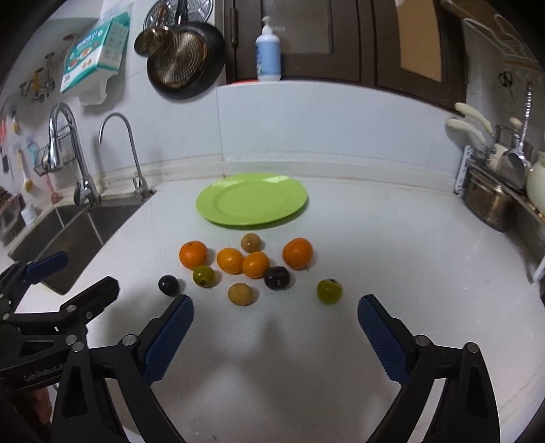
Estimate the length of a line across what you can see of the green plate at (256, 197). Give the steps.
Real size ~ 21.9 cm
Edge pixels: (196, 203), (306, 194)
Size in the image = sqrt((306 - 196)**2 + (203 - 194)**2) = 110 px
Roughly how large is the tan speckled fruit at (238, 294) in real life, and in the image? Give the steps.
Real size ~ 2.8 cm
Edge pixels: (228, 297), (253, 292)
Size in the image = sqrt((253 - 228)**2 + (297 - 292)**2) = 25 px
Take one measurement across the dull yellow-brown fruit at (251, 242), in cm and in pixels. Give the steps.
Real size ~ 2.9 cm
Edge pixels: (240, 245), (260, 240)
Size in the image = sqrt((260 - 240)**2 + (245 - 240)**2) = 21 px
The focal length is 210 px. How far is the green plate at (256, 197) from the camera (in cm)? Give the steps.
Depth = focal length * real size / size in the image = 210 * 21.9 / 110 = 41.8 cm
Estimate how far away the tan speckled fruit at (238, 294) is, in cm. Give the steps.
Depth = focal length * real size / size in the image = 210 * 2.8 / 25 = 23.5 cm
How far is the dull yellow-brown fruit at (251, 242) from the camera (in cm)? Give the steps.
Depth = focal length * real size / size in the image = 210 * 2.9 / 21 = 29.0 cm
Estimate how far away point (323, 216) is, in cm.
37.5
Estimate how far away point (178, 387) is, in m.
0.144
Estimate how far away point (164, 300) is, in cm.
22.9
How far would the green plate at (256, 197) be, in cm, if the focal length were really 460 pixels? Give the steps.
Depth = focal length * real size / size in the image = 460 * 21.9 / 110 = 91.6 cm
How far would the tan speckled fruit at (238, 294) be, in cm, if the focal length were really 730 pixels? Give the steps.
Depth = focal length * real size / size in the image = 730 * 2.8 / 25 = 81.8 cm
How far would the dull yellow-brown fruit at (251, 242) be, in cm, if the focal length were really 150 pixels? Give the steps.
Depth = focal length * real size / size in the image = 150 * 2.9 / 21 = 20.7 cm
